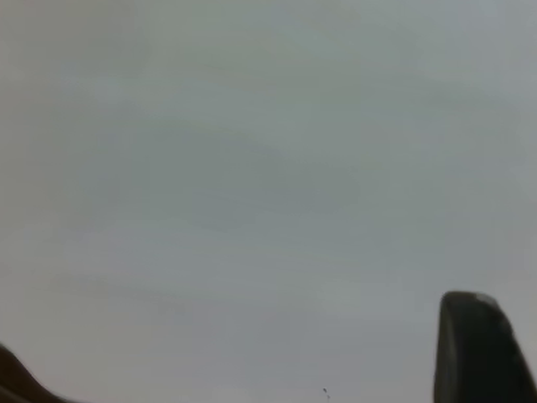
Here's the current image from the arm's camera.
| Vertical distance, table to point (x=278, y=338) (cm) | 0.0 |
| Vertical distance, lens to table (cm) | 46.0 |
